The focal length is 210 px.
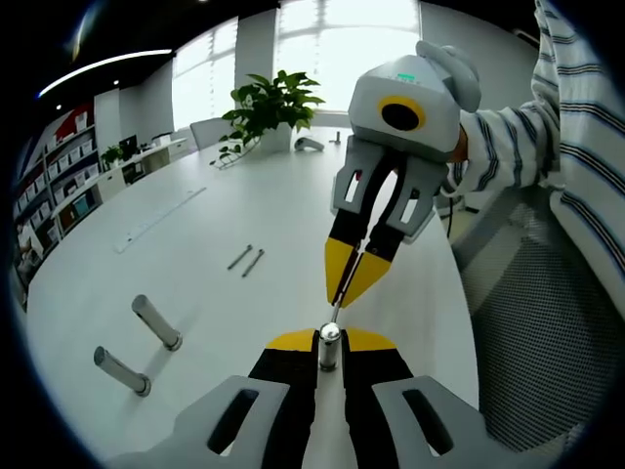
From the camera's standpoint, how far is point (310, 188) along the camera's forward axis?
0.462 m

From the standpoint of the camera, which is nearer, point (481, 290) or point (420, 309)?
point (420, 309)

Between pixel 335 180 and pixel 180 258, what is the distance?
0.260 meters

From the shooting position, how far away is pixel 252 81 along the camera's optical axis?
2020 millimetres

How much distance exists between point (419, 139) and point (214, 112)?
11.821 feet

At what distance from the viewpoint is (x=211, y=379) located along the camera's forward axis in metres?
0.130

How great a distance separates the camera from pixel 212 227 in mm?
324

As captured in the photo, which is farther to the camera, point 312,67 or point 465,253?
point 312,67

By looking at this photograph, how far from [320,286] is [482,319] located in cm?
23.2

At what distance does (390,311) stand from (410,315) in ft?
0.077

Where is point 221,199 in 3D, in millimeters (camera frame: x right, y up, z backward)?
(-234, 88, -413)

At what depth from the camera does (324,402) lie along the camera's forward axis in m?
0.127

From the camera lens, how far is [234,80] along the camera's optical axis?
2.040 m

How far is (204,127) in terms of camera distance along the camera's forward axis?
3.424ft

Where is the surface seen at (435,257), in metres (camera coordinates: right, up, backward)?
(0.160, -0.027, -0.274)

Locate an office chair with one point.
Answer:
[547, 323]

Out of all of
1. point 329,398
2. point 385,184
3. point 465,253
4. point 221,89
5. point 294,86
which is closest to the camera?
point 329,398

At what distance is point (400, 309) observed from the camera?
0.672 ft
